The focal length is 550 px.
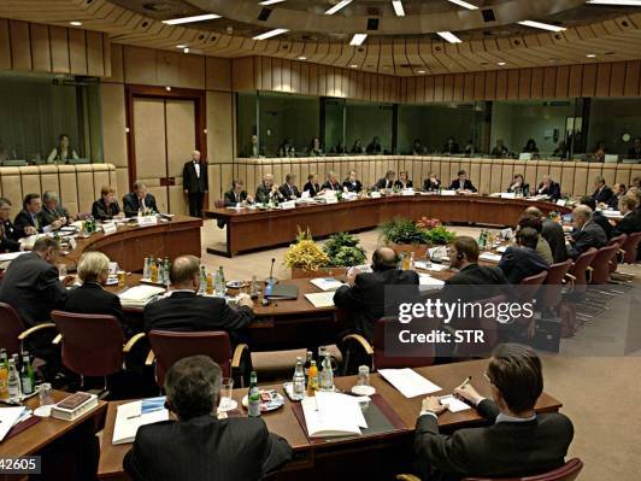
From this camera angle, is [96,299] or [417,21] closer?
[96,299]

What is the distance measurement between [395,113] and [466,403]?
1406cm

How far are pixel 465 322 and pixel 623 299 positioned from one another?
3.55m

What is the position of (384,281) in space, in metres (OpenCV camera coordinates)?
(0.45, 0.29, 3.83)

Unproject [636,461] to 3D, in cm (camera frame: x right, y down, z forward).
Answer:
(202, 141, 349)

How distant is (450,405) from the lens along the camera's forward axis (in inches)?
106

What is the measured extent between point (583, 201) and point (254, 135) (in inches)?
283

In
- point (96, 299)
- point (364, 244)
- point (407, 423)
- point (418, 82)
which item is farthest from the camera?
point (418, 82)

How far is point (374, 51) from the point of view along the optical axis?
1108 centimetres

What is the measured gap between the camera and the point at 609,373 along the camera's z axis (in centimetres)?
488

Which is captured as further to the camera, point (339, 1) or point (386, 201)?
point (386, 201)

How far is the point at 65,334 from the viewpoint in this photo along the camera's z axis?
366 cm

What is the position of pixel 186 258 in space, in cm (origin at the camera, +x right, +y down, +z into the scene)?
(-87, 12, 354)

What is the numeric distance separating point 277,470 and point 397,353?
164 cm

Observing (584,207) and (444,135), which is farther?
(444,135)

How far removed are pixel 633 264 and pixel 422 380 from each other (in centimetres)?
726

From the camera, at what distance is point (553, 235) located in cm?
598

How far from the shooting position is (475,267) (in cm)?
433

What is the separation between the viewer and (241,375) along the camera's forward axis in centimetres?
370

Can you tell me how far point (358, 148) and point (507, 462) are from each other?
13.4 meters

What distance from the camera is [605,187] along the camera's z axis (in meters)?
10.2

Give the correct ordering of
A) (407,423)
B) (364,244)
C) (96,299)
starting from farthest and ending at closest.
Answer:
(364,244) → (96,299) → (407,423)

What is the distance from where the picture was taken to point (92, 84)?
31.7ft
